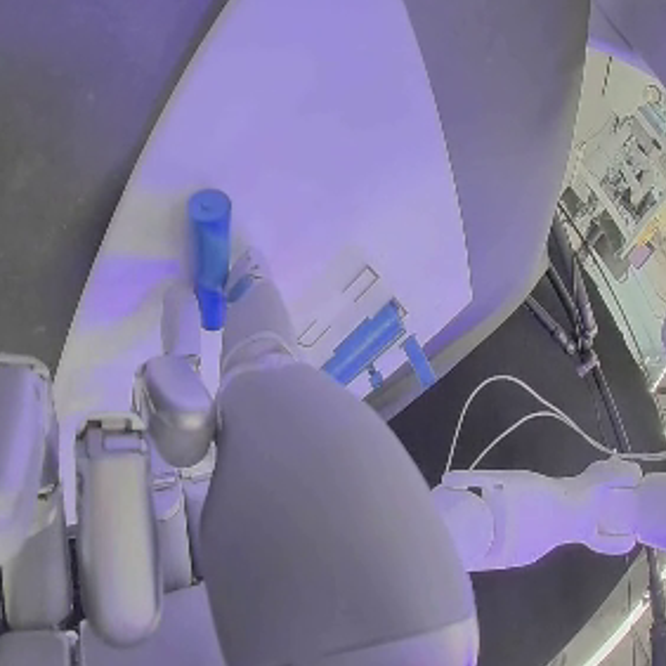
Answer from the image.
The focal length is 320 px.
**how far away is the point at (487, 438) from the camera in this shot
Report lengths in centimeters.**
72.1 cm

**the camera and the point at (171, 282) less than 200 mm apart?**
Yes

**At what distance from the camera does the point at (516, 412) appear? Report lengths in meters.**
0.708 m

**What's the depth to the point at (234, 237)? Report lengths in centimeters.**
11.8 cm

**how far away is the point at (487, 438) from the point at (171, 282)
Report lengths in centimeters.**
77.9 cm

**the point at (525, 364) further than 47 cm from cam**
Yes

